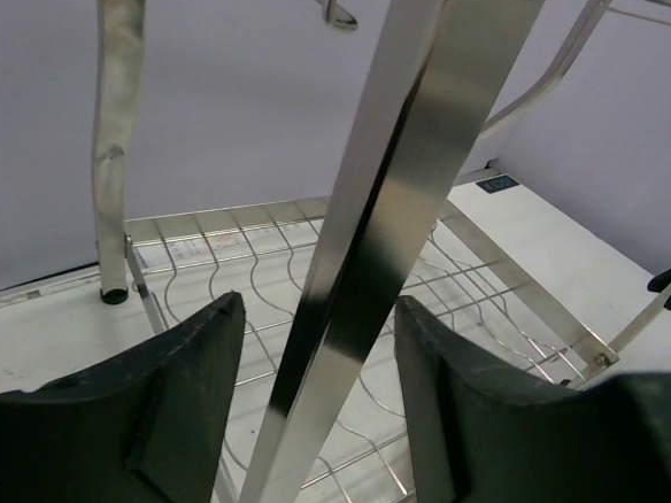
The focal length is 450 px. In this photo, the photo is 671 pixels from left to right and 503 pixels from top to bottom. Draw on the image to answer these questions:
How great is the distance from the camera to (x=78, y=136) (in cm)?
36.3

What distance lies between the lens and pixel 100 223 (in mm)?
340

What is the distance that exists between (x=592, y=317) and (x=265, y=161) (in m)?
0.460

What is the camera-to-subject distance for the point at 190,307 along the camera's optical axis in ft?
1.379

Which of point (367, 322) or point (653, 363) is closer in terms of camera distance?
point (367, 322)

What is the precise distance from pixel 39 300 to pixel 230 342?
1.116 ft

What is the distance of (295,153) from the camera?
0.541 metres

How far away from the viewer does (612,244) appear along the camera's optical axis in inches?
30.98

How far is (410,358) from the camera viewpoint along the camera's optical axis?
0.116 metres

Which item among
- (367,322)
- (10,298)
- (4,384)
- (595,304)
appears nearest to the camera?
(367,322)

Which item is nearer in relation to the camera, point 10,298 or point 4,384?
point 4,384

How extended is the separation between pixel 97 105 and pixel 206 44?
167mm

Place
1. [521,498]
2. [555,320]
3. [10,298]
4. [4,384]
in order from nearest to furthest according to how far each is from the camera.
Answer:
[521,498] < [4,384] < [10,298] < [555,320]

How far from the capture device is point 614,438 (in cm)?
3.8

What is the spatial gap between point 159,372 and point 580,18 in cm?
45.7

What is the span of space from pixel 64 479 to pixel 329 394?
69 millimetres

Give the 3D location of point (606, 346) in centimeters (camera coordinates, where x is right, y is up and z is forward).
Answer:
(25.5, -8.9, 42.1)

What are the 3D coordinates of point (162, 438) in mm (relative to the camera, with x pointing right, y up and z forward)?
(-32, -34, 82)

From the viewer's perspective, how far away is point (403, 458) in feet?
1.195

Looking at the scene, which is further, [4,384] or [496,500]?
[4,384]

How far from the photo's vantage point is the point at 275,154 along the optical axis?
1.706ft

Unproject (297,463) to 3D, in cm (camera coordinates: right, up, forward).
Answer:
(-1.2, -6.8, 14.3)

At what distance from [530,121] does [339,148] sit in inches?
18.10
